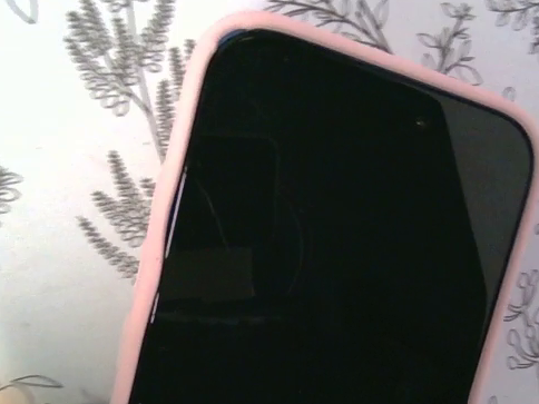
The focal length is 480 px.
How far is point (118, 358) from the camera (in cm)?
9.6
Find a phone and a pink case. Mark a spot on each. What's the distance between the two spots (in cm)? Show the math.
Phone: pixel (350, 174), depth ≈ 9.7 cm
Pink case: pixel (245, 20), depth ≈ 9.2 cm
Difference across the image ≈ 3.5 cm
Depth difference = 9.7 − 9.2 = 0.5 cm
Total distance = √(difference across the image² + depth difference²) = √(3.5² + 0.5²) = 3.5 cm
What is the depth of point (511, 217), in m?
0.11
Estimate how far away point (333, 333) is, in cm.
10.2
